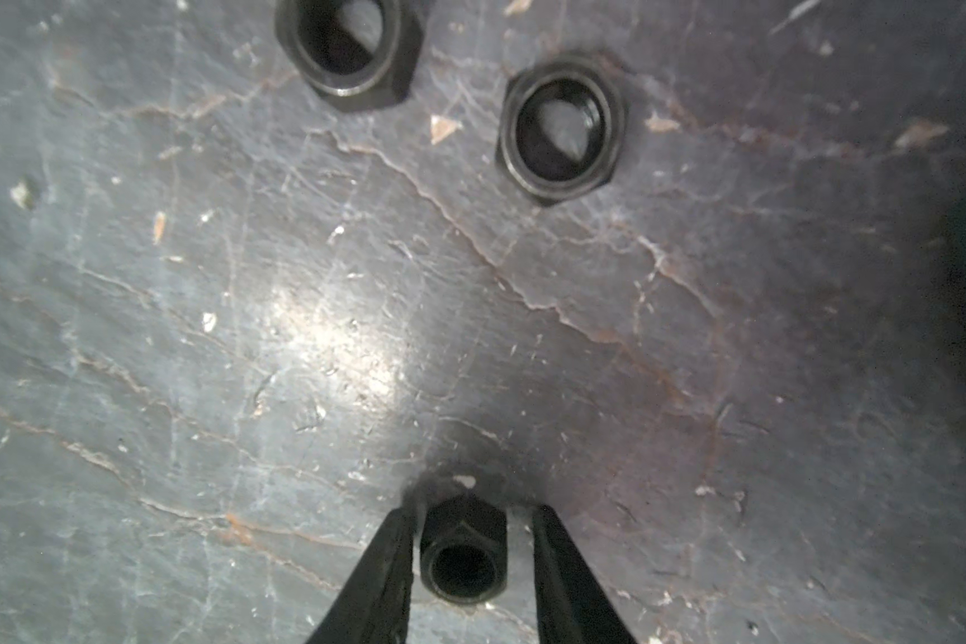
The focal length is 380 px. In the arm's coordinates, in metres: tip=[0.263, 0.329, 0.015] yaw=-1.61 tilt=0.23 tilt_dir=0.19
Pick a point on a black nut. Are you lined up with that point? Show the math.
Black nut: at (463, 558)
Spot straight below the gripper: (476, 539)
Gap right in the picture ≈ -0.003 m
Gap up in the picture ≈ -0.003 m
Picture right, in the arm's axes = (cos(yaw), sin(yaw)) = (cos(-1.61), sin(-1.61)) = (-0.039, -0.999)
Picture up, in the arm's axes = (-sin(yaw), cos(yaw)) = (0.999, -0.039)
Move = gap right · picture right + gap up · picture up = -0.003 · (-0.039, -0.999) + (-0.003) · (0.999, -0.039) = (-0.003, 0.003) m
Target = tip + move = (0.263, 0.329) + (-0.003, 0.003) = (0.260, 0.332) m
Distance to move = √((-0.003)² + 0.003²) = 0.004 m
Lined up (within 0.02 m)? 0.004 < 0.02, so yes
